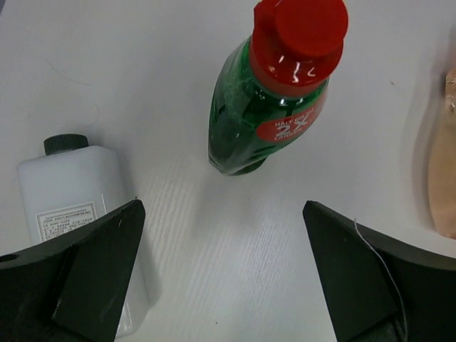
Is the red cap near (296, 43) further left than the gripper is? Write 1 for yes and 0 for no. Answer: 0
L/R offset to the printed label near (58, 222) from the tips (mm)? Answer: Around 140 millimeters to the left.
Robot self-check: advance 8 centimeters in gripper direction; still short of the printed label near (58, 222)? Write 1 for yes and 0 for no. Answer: 0
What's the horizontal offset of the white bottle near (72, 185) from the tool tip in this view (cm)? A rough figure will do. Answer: 13 centimeters to the left, roughly.
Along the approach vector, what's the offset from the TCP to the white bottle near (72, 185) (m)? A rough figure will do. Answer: About 0.06 meters.
